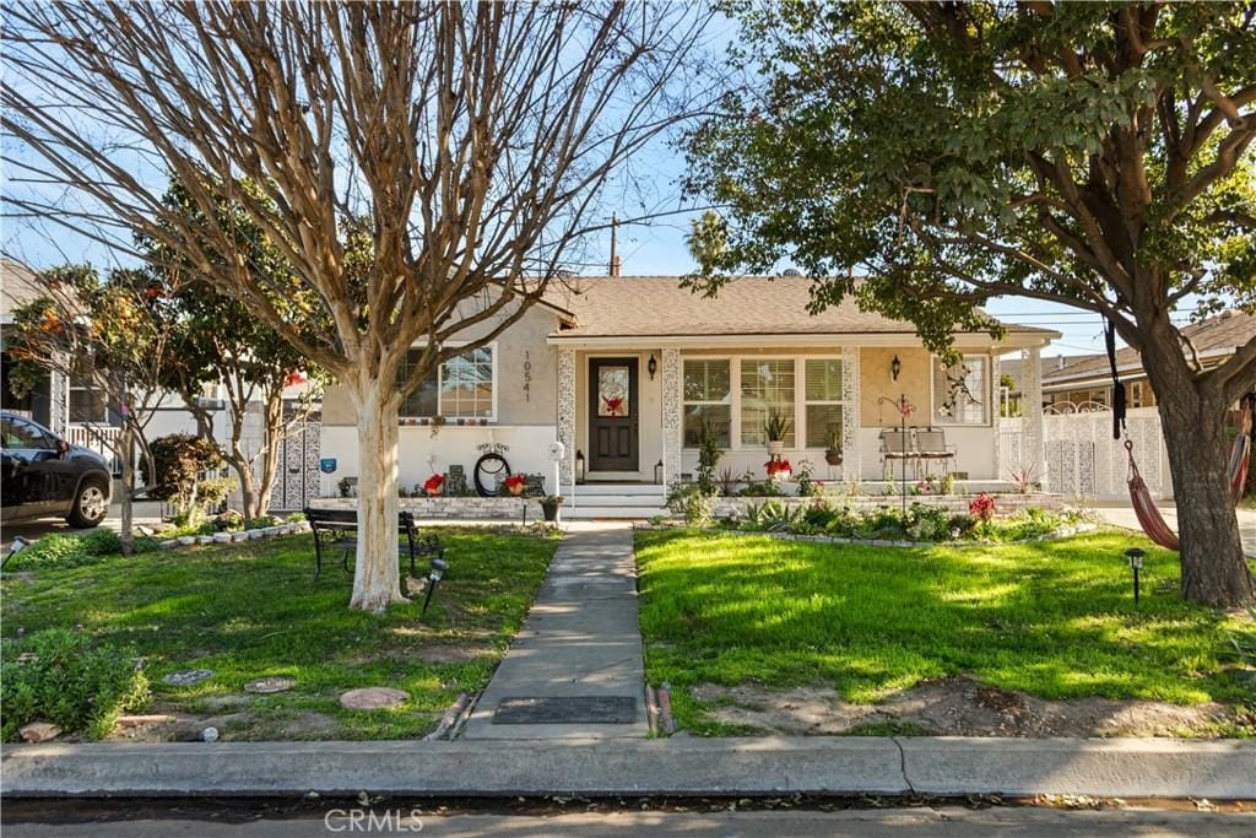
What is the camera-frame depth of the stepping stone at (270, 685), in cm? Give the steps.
Edges: (244, 688), (297, 682)
True span across the line of sight ≈ 35.7 cm
Span in the image = √((297 − 244)² + (688 − 682)²) = 53 px
Focal length ≈ 800 px
Distance from the camera = focal length × true span ÷ span in the image = 800 × 35.7 ÷ 53 = 538.9 cm
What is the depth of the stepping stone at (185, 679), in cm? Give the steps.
Edges: (163, 681), (213, 675)
True span across the line of sight ≈ 34.6 cm
Span in the image = √((213 − 163)² + (681 − 675)²) = 50 px
Distance from the camera = focal length × true span ÷ span in the image = 800 × 34.6 ÷ 50 = 553.6 cm
